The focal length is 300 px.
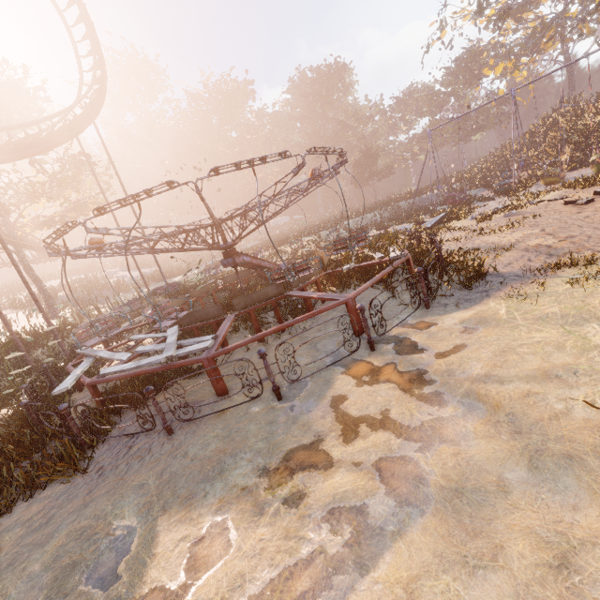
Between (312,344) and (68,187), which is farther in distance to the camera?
(68,187)

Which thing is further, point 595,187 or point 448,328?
point 595,187

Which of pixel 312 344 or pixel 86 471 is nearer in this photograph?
pixel 86 471

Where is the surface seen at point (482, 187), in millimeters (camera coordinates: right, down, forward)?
(16335, -10036, 26875)

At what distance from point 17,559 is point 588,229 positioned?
42.8 feet

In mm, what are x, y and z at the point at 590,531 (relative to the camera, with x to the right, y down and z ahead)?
(2099, 1672, 2170)

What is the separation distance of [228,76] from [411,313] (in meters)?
78.5

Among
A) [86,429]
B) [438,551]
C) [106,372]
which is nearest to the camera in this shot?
[438,551]

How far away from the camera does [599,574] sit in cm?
196

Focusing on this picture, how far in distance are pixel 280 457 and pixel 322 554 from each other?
4.49ft

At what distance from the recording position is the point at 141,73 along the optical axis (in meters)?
59.0

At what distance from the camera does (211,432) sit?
16.2 feet

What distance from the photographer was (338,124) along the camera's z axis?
53.6 meters

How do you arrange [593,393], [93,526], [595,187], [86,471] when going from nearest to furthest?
[593,393] → [93,526] → [86,471] → [595,187]

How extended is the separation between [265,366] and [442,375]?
276 cm

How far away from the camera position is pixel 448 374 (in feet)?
14.5

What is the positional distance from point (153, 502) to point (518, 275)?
7628 mm

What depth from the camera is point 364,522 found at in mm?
2775

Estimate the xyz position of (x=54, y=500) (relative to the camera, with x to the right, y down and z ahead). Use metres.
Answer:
(-3.72, 3.03, 4.55)

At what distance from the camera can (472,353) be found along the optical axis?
15.1 feet

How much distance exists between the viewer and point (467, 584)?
2102mm

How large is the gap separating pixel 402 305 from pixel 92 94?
75.8 feet

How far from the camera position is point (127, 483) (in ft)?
14.4
